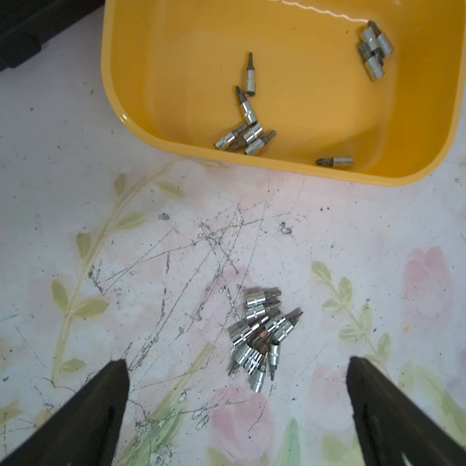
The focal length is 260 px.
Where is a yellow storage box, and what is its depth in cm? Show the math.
Pixel: (442, 133)
Endpoints: (106, 93), (463, 93)
Size in the image = 463 - 106 = 357 px
True size: about 24.0 cm
Depth = focal length * true size / size in the image = 260 * 24.0 / 357 = 17.5 cm
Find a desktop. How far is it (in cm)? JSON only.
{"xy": [394, 242], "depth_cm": 25.5}
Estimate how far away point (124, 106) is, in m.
0.165
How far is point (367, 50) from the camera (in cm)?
23.5
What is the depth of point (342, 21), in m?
0.238
